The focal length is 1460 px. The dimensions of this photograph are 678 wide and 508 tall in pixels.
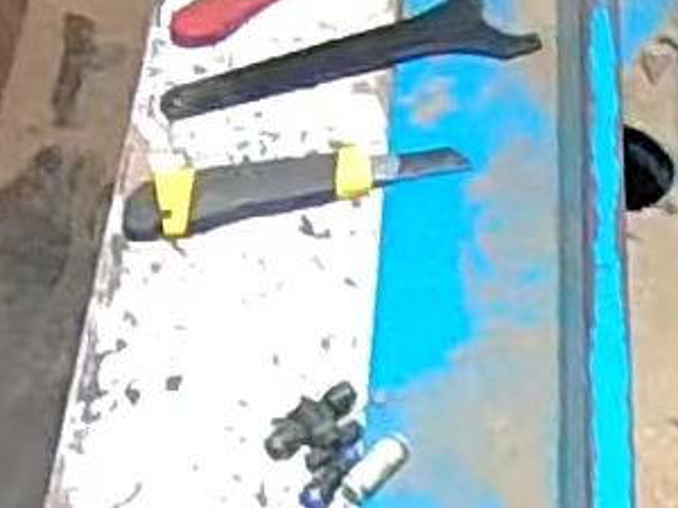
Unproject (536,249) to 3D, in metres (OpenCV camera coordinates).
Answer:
(0.116, -0.003, 0.853)

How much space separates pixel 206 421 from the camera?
2.628 ft

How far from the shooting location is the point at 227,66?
0.935m

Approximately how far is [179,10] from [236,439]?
308mm

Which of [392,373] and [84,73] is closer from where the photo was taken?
[392,373]

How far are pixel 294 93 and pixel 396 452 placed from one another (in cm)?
25.7

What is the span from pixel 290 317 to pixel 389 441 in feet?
0.331

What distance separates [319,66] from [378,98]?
47 mm

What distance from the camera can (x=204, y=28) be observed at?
94.7 centimetres

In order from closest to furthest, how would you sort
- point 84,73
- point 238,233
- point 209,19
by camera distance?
point 238,233 → point 209,19 → point 84,73

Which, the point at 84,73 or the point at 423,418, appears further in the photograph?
the point at 84,73

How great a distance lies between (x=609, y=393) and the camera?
0.667 meters

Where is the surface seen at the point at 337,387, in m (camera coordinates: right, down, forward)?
(0.000, 0.072, 0.797)

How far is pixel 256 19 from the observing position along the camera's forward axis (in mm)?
952

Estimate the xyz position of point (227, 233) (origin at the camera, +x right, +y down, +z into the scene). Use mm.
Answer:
(-64, -12, 860)

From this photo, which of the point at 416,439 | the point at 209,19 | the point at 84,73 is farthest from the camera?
the point at 84,73

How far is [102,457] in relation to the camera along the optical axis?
2.593ft

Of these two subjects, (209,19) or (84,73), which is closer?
(209,19)

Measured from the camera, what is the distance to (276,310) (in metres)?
0.839

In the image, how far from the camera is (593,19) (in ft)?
2.581

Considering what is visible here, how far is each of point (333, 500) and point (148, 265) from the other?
7.15 inches

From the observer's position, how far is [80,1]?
1921 mm

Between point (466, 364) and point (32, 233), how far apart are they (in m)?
1.016
